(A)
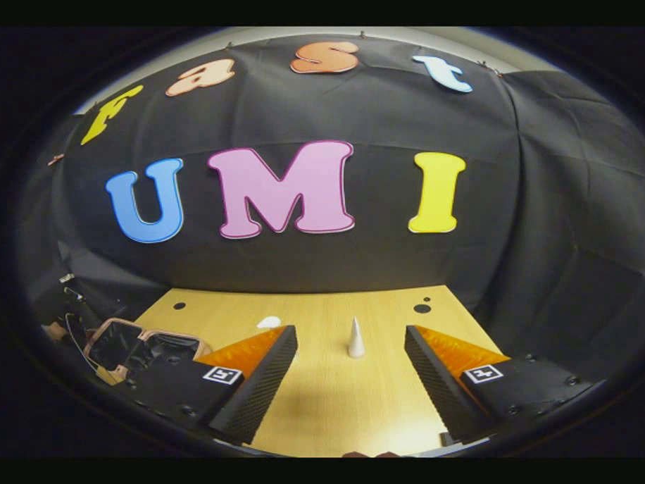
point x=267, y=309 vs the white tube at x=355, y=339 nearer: white tube at x=355, y=339
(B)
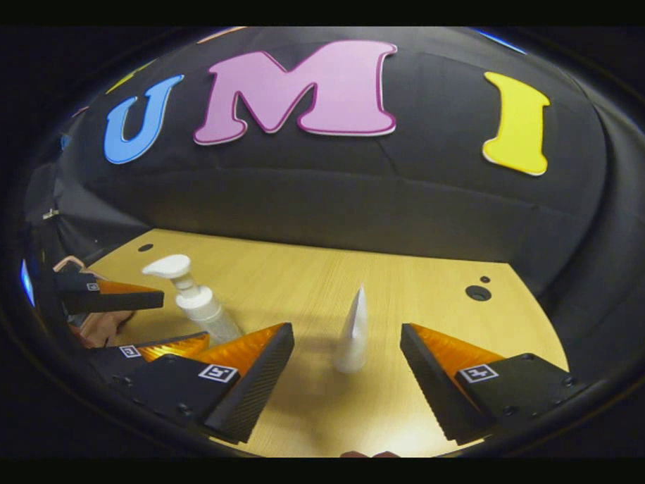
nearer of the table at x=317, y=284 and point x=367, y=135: point x=367, y=135
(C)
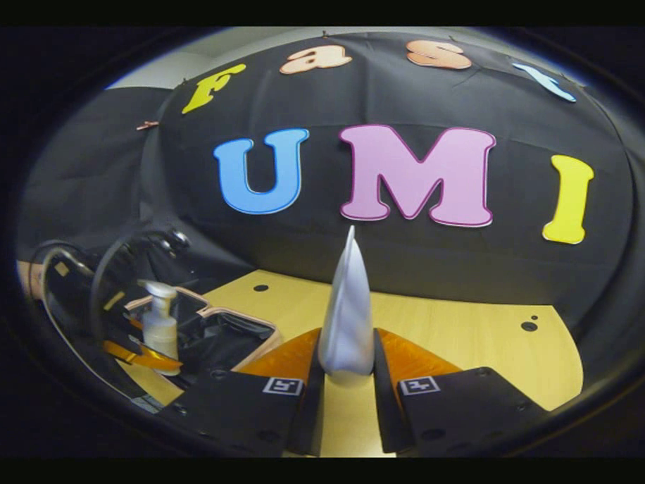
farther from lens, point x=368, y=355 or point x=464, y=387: point x=368, y=355
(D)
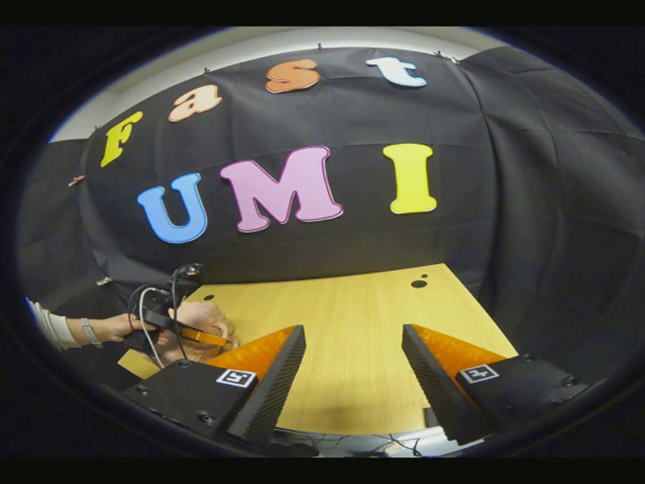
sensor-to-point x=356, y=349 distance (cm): 42.9
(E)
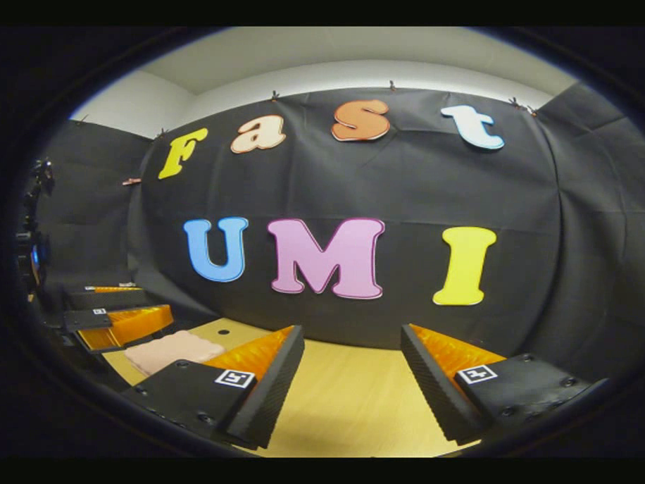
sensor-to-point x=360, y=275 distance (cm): 60.6
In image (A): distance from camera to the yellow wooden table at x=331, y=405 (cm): 28.8
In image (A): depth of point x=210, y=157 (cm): 46.3
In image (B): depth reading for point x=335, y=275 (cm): 41.9
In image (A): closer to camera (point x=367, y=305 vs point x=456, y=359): point x=456, y=359
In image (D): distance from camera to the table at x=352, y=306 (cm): 61.0
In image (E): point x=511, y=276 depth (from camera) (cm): 44.4
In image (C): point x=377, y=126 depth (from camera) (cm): 41.9
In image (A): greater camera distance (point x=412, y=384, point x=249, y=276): point x=249, y=276
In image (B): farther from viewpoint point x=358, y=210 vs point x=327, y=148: point x=358, y=210
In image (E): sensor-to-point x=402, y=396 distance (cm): 39.5
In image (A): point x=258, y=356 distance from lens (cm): 9.7
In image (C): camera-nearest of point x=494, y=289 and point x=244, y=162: point x=494, y=289
